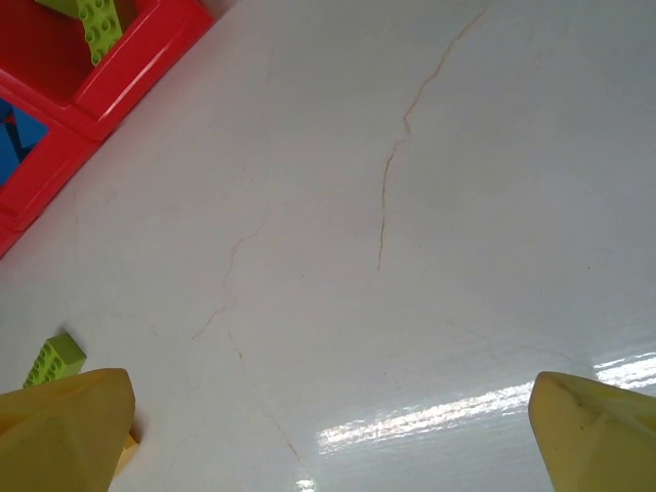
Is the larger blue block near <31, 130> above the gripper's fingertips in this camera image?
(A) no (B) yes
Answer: (B)
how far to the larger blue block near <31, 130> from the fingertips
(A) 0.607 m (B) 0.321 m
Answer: (B)
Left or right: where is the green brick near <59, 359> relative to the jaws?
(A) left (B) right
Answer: (A)
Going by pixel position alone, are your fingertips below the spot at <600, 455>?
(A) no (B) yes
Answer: (A)
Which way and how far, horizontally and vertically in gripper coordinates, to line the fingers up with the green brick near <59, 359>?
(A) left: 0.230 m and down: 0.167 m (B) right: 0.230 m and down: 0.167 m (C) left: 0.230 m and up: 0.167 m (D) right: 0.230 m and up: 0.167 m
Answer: (A)
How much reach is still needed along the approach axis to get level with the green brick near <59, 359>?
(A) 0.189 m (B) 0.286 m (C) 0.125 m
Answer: (A)
